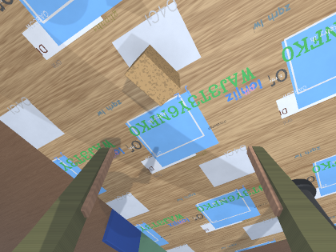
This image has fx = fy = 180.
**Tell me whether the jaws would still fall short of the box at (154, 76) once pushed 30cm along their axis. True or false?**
False.

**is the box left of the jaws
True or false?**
True.

